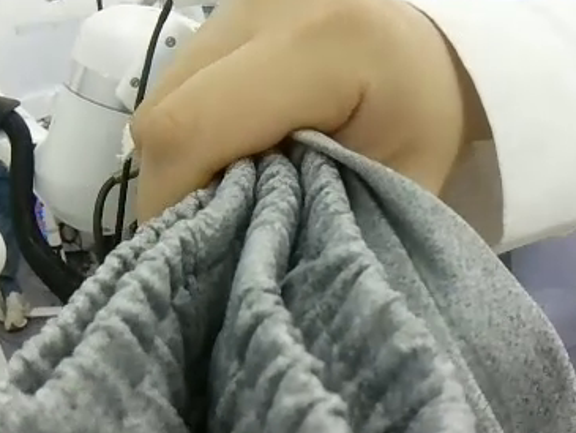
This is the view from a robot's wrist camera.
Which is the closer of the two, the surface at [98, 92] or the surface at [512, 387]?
surface at [512, 387]
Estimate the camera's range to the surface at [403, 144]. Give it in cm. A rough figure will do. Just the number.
15
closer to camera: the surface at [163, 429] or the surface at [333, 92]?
surface at [163, 429]
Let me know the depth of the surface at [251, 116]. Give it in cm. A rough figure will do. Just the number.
13
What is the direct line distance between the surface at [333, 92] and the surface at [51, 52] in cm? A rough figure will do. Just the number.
389
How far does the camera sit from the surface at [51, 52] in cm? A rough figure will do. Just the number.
352
